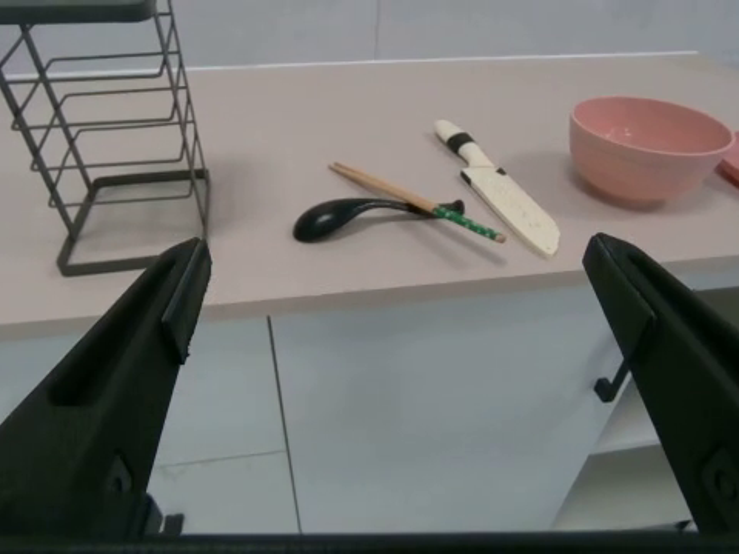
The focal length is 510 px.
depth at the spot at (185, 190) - 51.8 centimeters
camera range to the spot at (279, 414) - 50.3 centimeters
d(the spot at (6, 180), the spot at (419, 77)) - 59.0 centimeters
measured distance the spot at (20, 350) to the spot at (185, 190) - 20.9 centimeters
